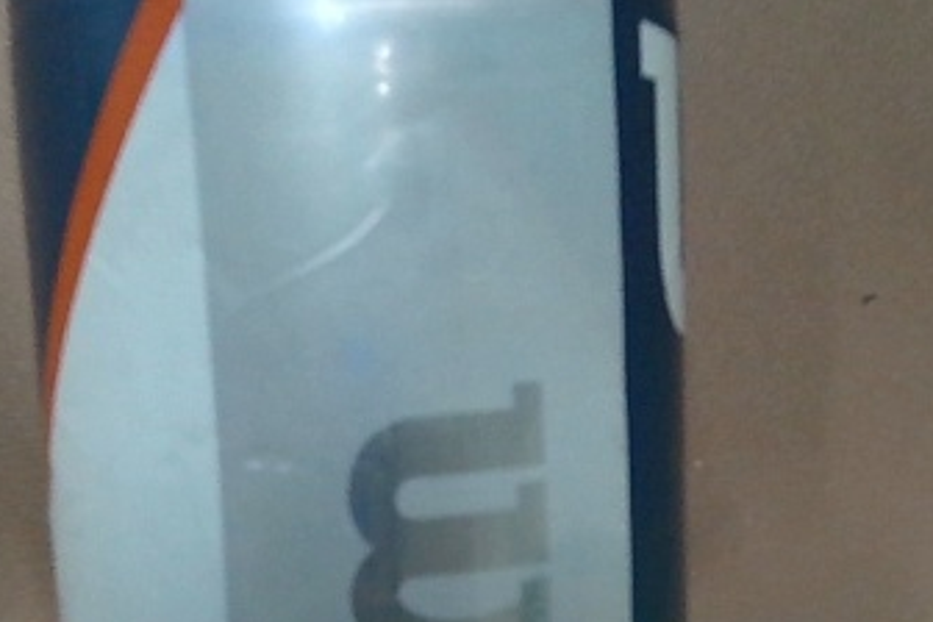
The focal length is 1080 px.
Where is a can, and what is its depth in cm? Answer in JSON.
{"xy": [348, 29], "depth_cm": 8.6}
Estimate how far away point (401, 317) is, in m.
0.090
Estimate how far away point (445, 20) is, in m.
0.088
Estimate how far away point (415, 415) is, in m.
0.092
